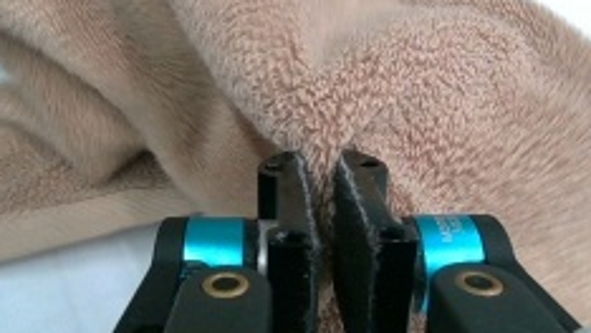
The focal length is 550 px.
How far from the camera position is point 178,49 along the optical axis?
0.553ft

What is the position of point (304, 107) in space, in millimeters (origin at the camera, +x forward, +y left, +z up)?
(125, -2, 13)

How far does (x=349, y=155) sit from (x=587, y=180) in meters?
0.083

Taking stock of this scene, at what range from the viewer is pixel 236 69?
129 millimetres

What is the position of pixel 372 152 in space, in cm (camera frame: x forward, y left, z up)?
(12.9, -1.8, 0.3)

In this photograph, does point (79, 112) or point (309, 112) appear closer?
point (309, 112)

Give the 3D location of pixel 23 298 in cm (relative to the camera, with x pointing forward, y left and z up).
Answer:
(19.8, 10.2, -5.0)

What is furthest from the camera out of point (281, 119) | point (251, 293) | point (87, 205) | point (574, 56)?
point (87, 205)

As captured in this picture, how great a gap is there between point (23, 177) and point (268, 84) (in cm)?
13.9

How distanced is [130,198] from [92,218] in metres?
0.017

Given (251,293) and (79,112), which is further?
(79,112)

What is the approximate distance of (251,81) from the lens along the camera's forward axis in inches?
5.00

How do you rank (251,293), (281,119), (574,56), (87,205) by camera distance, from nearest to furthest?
(251,293) → (281,119) → (574,56) → (87,205)

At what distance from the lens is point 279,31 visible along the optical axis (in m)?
0.135

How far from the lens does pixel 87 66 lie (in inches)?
6.67

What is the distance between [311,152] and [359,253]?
0.040 meters

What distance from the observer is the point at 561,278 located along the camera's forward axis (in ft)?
0.513

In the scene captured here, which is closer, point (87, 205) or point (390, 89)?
point (390, 89)

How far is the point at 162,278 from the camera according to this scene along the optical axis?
80 millimetres

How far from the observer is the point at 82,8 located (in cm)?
17.1

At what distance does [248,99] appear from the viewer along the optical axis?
0.128m

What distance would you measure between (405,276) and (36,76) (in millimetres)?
153

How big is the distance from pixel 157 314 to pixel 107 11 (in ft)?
0.415
